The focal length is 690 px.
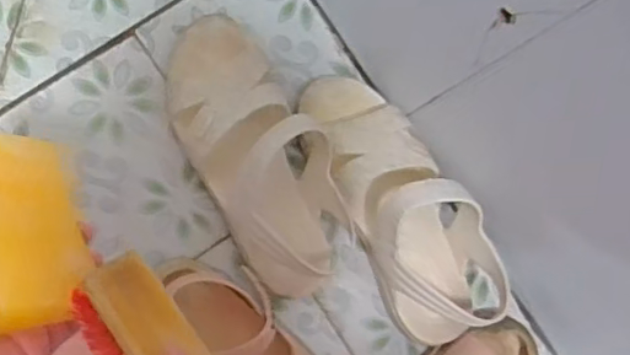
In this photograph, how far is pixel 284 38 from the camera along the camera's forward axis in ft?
2.095

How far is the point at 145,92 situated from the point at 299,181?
15.3 centimetres

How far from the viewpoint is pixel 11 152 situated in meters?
0.340

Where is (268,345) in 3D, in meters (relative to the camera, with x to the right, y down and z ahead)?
(-0.037, 0.129, 0.517)

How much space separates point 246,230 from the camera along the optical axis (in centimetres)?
55.3

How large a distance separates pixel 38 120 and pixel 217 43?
16.5cm

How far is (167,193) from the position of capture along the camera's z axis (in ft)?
1.897

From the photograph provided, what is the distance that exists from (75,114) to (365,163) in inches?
9.65

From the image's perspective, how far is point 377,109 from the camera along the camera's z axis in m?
0.614

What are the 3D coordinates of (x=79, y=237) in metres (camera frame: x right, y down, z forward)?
(-0.126, 0.032, 0.348)

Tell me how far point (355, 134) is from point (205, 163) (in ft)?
0.417

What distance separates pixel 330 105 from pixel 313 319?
7.39 inches

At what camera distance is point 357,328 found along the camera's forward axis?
613 millimetres

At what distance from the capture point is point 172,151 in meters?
0.586

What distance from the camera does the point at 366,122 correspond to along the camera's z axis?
0.605m

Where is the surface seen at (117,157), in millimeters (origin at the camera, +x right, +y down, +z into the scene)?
(-170, -17, 571)

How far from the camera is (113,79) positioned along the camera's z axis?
1.910ft
